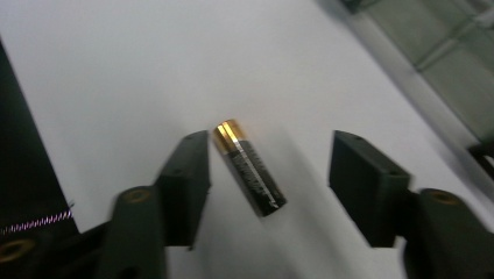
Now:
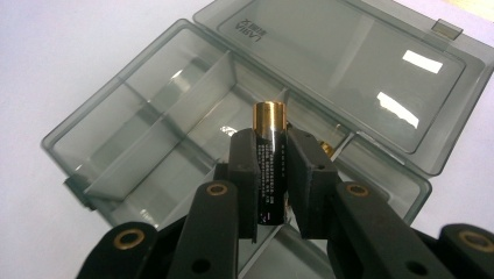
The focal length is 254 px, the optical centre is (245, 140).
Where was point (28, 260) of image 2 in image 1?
[240, 43]
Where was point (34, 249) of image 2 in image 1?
[247, 33]
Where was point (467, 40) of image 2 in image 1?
out of view
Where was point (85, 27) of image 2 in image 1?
out of view
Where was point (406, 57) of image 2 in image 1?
out of view
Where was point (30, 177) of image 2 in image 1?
out of view
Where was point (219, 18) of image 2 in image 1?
out of view
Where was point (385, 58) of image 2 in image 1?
out of view
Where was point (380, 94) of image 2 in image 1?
out of view
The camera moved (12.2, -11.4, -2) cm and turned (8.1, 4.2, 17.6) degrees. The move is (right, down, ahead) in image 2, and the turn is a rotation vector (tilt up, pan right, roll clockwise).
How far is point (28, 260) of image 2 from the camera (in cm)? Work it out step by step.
Same point in image 1: (240, 43)
Lens distortion: small
Without the rotation = (240, 43) rotated by (-8.1, -4.2, -17.6) degrees = (199, 90)
Shift in x = 199 - 28 = 171 px
Pixels from centre = 199 - 245 = -46 px
Depth = (focal length × move right - pixels from centre × move ahead) / shift = (254 × 12.2 - (-46) × (-2)) / 171 = (3098.8 - 92) / 171 = 3006.8 / 171 = 17.6 cm
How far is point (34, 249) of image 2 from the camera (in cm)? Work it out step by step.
Same point in image 1: (247, 33)
Lens distortion: small
Without the rotation = (247, 33) rotated by (-8.1, -4.2, -17.6) degrees = (203, 79)
Shift in y = 79 - 249 = -170 px
Pixels from centre = 79 - 140 = -61 px
Depth = (focal length × move down - pixels from centre × move ahead) / shift = (254 × (-11.4) - (-61) × (-2)) / (-170) = (-2895.6 - 122) / (-170) = -3017.6 / (-170) = 17.8 cm
